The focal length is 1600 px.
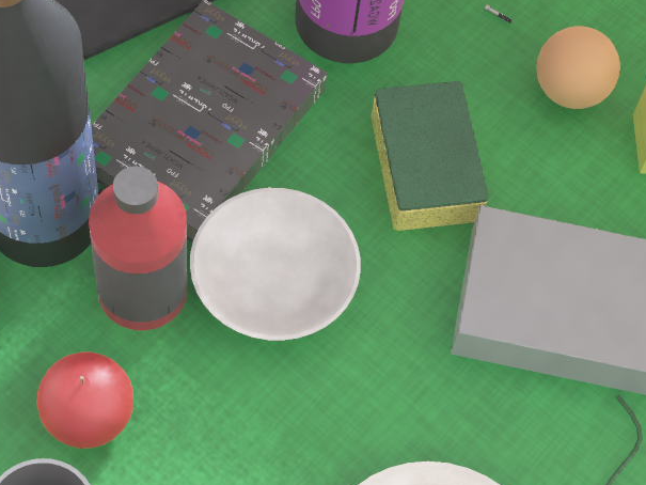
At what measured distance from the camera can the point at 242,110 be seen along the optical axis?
4.147 ft

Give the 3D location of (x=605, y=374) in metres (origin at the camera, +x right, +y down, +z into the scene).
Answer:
(0.210, 0.098, 1.184)

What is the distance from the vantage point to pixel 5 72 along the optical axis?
99.8 centimetres

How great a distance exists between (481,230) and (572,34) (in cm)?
18.6

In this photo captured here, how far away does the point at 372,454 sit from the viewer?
1.165 m

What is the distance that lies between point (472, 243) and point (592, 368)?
0.131 m

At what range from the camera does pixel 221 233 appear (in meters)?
1.221

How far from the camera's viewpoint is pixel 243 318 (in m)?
1.197

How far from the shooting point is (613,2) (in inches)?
53.95

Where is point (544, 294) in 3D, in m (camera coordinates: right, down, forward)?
(0.165, 0.039, 1.190)

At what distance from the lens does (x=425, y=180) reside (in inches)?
48.44

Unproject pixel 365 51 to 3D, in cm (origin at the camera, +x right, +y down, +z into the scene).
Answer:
(3.5, -15.7, 131.1)

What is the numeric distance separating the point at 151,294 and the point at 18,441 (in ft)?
0.472

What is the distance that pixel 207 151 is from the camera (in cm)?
124.5

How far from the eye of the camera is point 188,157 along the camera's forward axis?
48.85 inches
